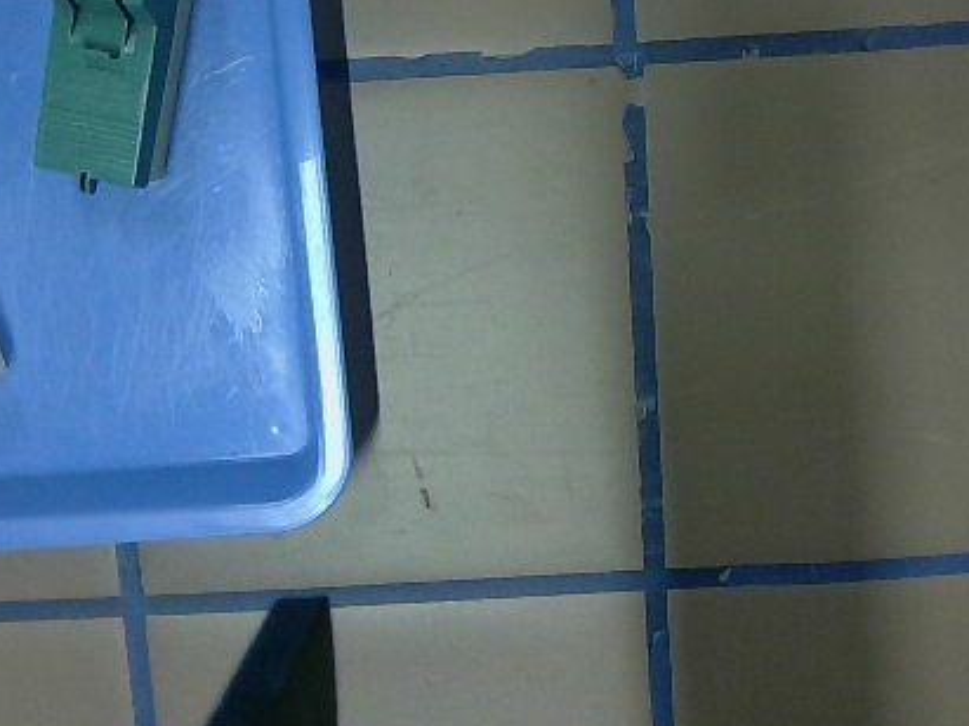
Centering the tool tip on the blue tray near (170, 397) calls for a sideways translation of 19.4 centimetres to the left.
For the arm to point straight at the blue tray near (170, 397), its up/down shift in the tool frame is 5.7 centimetres down.
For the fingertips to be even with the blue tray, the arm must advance 32.1 centimetres.
